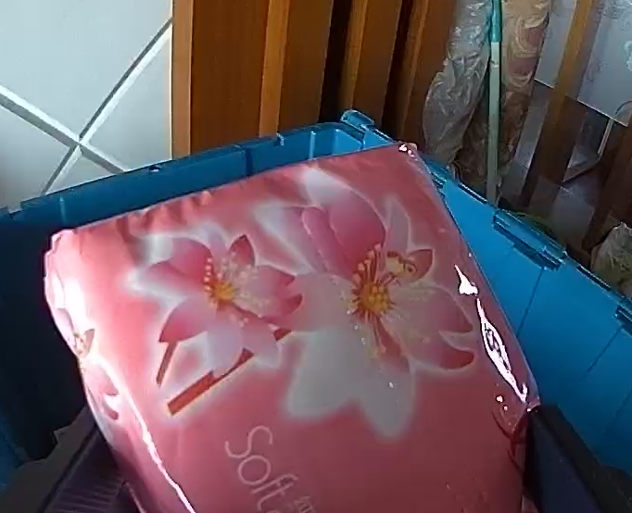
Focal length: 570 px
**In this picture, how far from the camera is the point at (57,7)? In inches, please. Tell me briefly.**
The point at (57,7) sits about 25.7 inches away.

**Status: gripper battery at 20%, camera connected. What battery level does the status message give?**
The gripper battery is at 20%.

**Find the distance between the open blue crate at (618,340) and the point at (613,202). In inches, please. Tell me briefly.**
Around 44.5 inches.

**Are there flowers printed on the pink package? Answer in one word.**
Yes

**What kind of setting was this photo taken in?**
Indoors, near a tiled surface

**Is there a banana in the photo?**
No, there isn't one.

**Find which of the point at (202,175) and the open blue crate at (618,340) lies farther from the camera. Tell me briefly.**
The point at (202,175) is the more distant one.

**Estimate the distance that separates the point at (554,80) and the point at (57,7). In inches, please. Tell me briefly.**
45.1 inches

